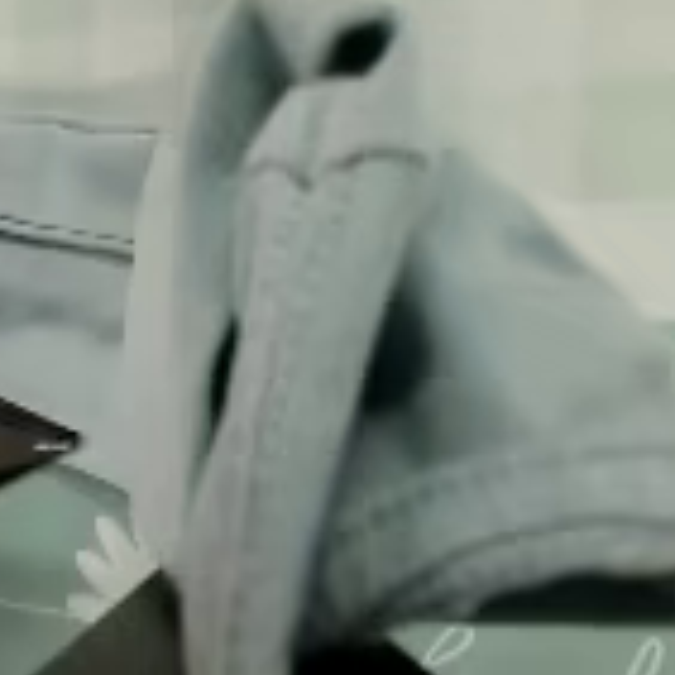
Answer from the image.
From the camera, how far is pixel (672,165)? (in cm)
36.8
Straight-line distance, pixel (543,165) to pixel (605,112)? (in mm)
25
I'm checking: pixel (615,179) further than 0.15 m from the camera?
Yes
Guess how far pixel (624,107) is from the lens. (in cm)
37.1
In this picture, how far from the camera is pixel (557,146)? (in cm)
38.0
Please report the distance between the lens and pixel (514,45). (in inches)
15.0
